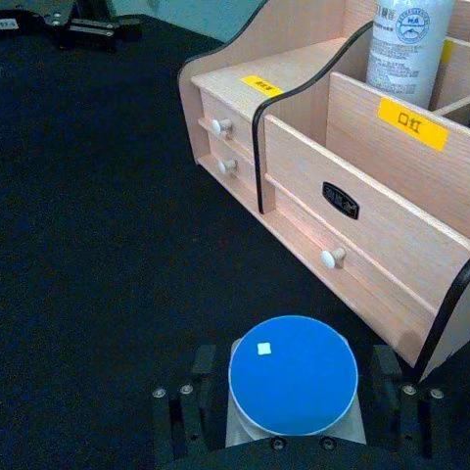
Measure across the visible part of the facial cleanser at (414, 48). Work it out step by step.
Real span ≈ 4.2 cm
Opposite edges: (372, 38), (439, 54)
Span in pixels = sqrt((439 - 372)^2 + (54 - 38)^2) = 69 px
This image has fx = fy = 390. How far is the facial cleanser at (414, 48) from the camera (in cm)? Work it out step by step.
Distance = focal length * real span / span in pixels = 390 * 4.2 / 69 = 23.7 cm
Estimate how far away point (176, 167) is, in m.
0.378
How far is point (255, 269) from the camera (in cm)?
27.9
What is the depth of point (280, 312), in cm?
25.1
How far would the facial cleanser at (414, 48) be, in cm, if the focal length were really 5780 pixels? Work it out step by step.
Distance = focal length * real span / span in pixels = 5780 * 4.2 / 69 = 351.8 cm
